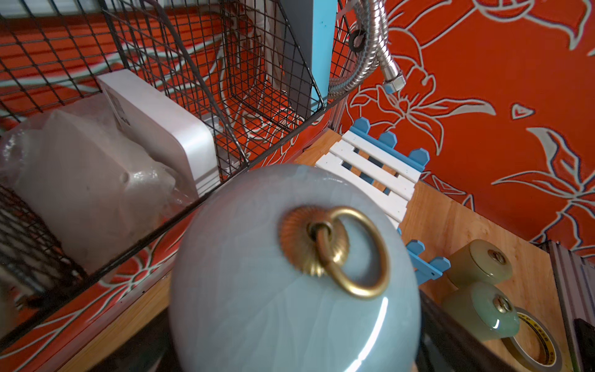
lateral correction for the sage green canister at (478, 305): Right.
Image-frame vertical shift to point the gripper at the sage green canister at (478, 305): Down.
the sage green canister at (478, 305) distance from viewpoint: 14.0 inches.
